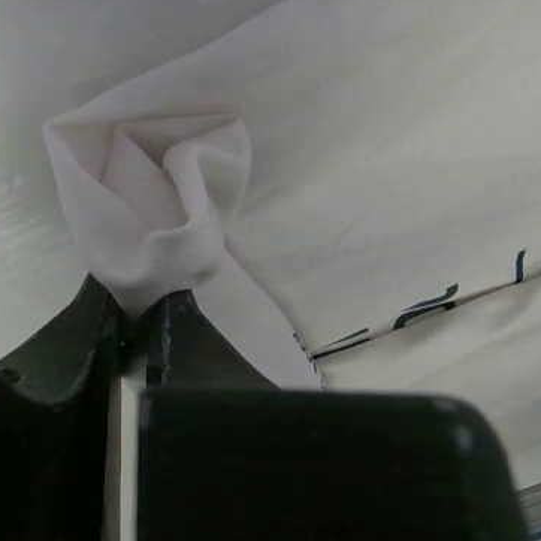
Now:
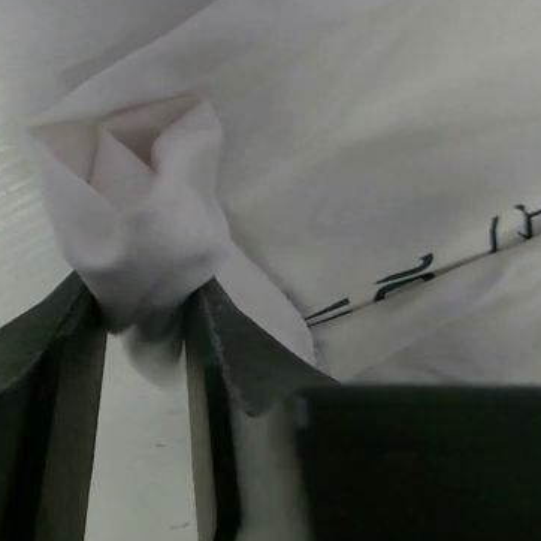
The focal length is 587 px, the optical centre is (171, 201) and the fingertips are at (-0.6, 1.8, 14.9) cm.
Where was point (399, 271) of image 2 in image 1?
[423, 300]
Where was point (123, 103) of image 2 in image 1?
[151, 109]
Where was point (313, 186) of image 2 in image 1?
[340, 209]
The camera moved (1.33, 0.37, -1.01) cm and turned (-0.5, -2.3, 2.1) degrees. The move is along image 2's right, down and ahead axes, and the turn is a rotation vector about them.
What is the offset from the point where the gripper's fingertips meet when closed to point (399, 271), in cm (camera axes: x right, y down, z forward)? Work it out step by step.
Same point in image 1: (423, 300)
Lens distortion: small
With the camera's turn undone = (423, 300) rotated by (0.5, 2.3, -2.1) degrees = (454, 287)
Disparity in x = 454 - 399 = 55 px
Pixels from centre = 454 - 171 = 283 px
Depth = (focal length · move right - pixels from centre · move ahead) / disparity = (587 · 1.33 - 283 · (-1.01)) / 55 = (780.71 - (-285.83)) / 55 = 1066.54 / 55 = 19.4 cm
Right of the camera = (x - centre x) · depth / focal length = (399 - 171) · 19.4 / 587 = 7.5 cm
Down from the camera = (y - centre y) · depth / focal length = (271 - 201) · 19.4 / 587 = 2.3 cm
From the fingertips = (right, down, depth) - fingertips = (7.5, 2.3, 19.4) - (-0.6, 1.8, 14.9) = (8.1, 0.5, 4.5) cm
Between the fingers? no
